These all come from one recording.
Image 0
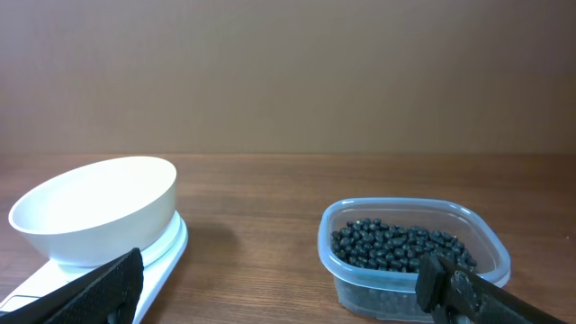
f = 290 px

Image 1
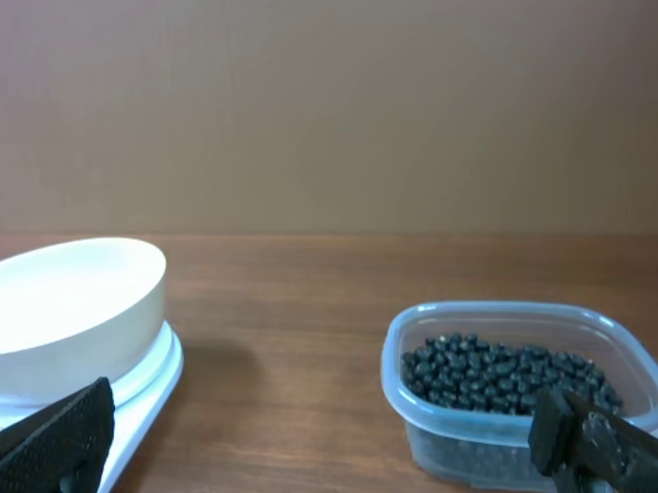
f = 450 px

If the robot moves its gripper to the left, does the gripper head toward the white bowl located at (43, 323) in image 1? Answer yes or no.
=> Yes
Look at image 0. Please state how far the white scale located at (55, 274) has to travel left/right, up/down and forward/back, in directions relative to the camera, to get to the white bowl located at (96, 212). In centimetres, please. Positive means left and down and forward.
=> [-0.5, -5.8, 6.5]
